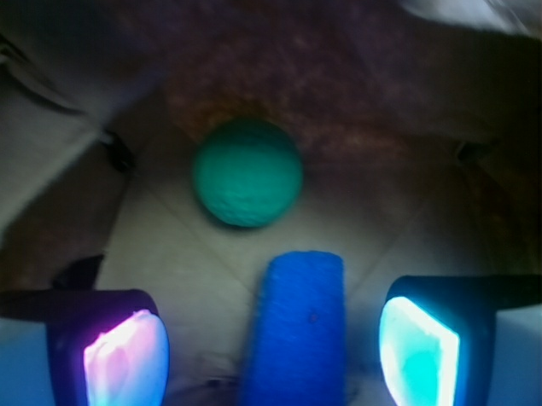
Query: In this picture, how far from the camera is the green ball? I need it in cm.
Result: 9.1 cm
Query: i need the depth for the spot at <313, 202>
I need it in cm.
Result: 12.0 cm
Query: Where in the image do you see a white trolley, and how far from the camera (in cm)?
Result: No white trolley in view, so I can't say.
Query: please estimate depth for the spot at <474, 216>
I need it in cm.
Result: 11.8 cm
